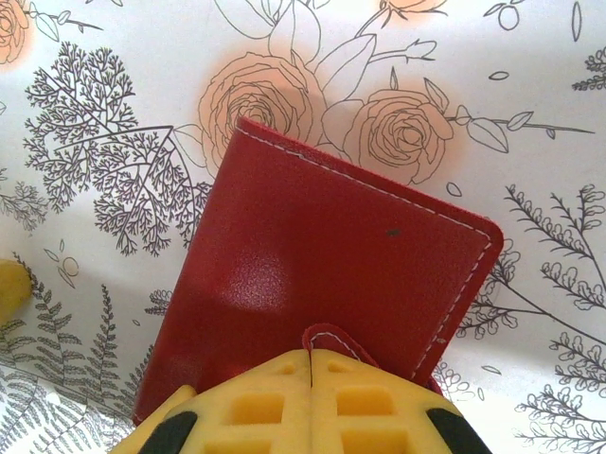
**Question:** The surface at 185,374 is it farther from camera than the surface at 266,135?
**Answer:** Yes

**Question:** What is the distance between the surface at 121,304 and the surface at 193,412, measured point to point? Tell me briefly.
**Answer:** approx 85 millimetres

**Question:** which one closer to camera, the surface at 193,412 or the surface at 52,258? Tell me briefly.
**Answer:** The surface at 193,412.

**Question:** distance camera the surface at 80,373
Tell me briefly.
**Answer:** 143 millimetres or so.

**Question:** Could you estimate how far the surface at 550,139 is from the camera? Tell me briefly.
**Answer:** Its depth is about 90 millimetres.

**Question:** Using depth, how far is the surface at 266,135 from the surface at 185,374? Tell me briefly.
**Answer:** I get 76 millimetres.

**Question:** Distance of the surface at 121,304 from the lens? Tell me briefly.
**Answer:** Close to 133 millimetres.

